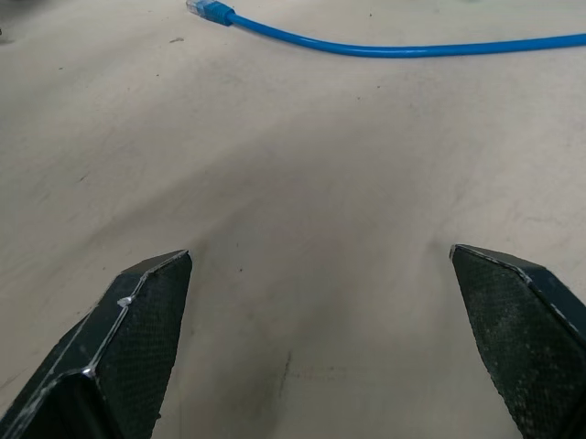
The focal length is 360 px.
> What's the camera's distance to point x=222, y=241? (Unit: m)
0.117
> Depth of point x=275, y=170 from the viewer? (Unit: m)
0.135
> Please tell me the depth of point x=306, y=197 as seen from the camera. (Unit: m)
0.126
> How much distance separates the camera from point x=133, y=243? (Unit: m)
0.119
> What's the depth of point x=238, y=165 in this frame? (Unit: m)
0.138
